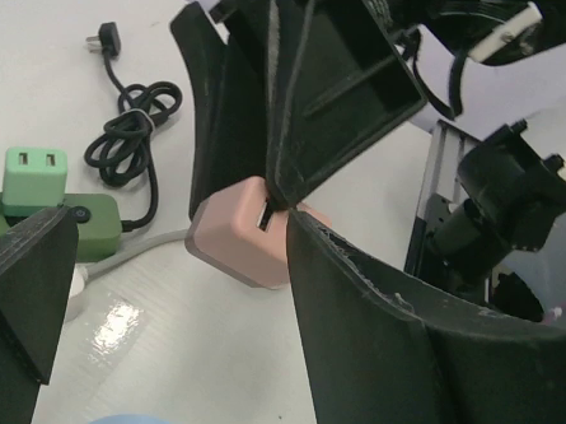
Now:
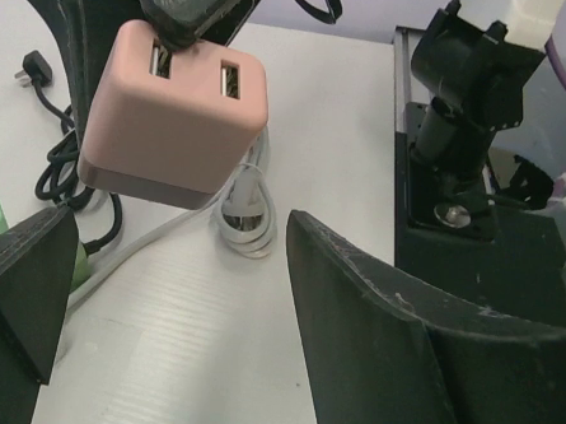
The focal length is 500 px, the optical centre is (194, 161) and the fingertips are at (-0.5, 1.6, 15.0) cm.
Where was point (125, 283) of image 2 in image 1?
[145, 270]
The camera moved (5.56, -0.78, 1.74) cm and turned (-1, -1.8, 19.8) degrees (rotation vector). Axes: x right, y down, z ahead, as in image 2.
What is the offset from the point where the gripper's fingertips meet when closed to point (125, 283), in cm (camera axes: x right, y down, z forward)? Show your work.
Match in image 1: (145, 270)
Lens distortion: small
With the camera's turn undone = (145, 270) rotated by (1, 1.8, -19.8) degrees = (199, 268)
Disparity in x = 199 - 125 = 74 px
Pixels from centre = 199 - 194 = 5 px
Depth = (focal length * move right - pixels from centre * move ahead) / disparity = (500 * 5.56 - 5 * 1.74) / 74 = (2780 - 8.7) / 74 = 2771.3 / 74 = 37.5 cm
Right of the camera = (x - centre x) * depth / focal length = (125 - 194) * 37.5 / 500 = -5.2 cm
Down from the camera = (y - centre y) * depth / focal length = (283 - 161) * 37.5 / 500 = 9.2 cm
Offset = (right, down, depth) - fingertips = (-5.2, 9.2, 37.5) - (-0.5, 1.6, 15.0) = (-4.7, 7.6, 22.5) cm
Would the fingertips close on that exact spot? no
